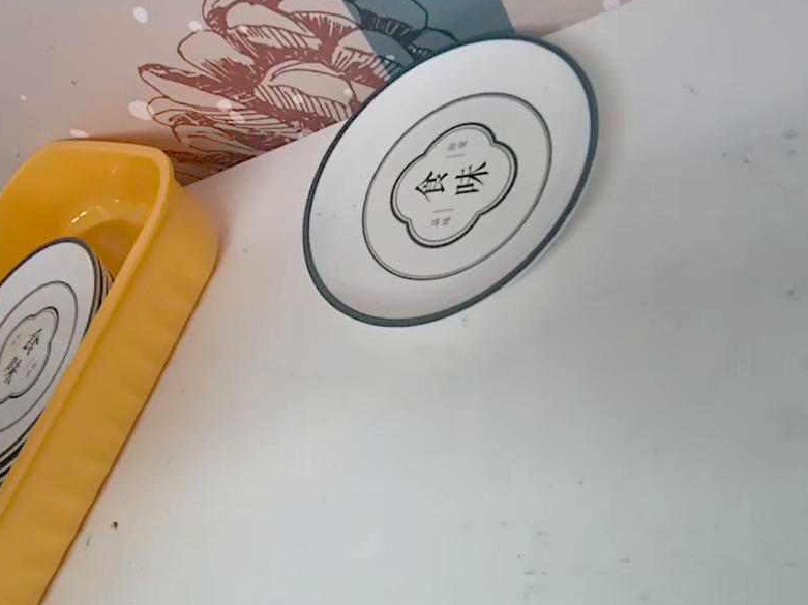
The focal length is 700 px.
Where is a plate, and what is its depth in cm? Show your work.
Location: (450, 175)
Opposite edges: (318, 289), (582, 73)
Span in the image = √((582 - 318)² + (289 - 73)²) = 341 px
Physical span ≈ 18.1 cm
Distance = focal length × physical span / span in the image = 700 × 18.1 / 341 = 37.2 cm
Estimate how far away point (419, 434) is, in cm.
33.7
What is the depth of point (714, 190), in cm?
31.0
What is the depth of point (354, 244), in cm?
41.7
